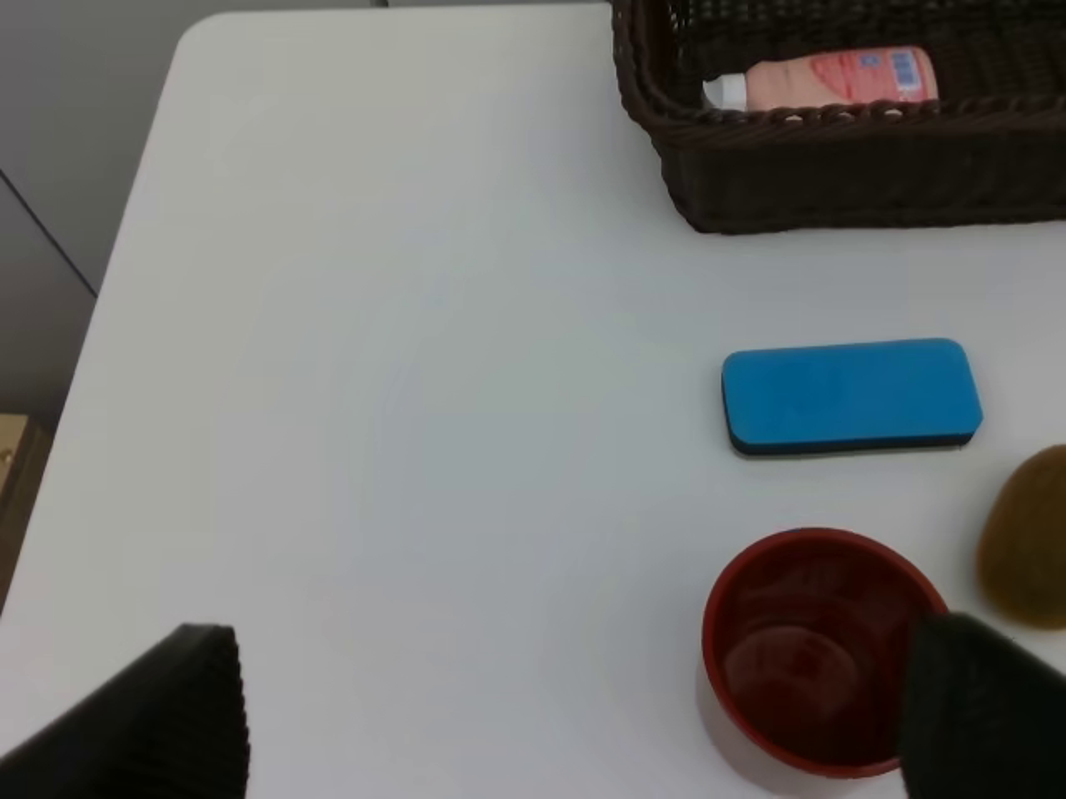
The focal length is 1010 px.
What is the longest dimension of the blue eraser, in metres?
approx. 0.112 m

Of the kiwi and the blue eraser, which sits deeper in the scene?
the blue eraser

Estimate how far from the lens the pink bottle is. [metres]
approx. 0.518 m

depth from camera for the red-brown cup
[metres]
approx. 0.416 m

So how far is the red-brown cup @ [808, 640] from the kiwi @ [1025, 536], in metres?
approx. 0.093 m

